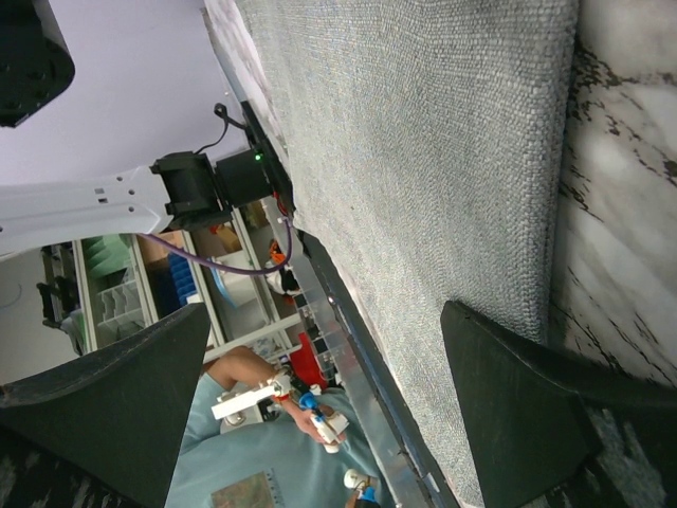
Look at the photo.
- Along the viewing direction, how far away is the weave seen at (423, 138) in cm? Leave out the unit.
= 11.9
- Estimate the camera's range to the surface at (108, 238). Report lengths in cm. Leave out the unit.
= 254.0
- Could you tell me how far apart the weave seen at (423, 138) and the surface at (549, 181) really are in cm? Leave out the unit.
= 4.8
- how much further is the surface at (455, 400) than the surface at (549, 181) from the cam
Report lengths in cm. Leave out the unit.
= 11.0
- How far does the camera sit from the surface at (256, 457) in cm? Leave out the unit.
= 105.3
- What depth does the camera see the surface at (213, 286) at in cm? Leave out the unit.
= 244.6
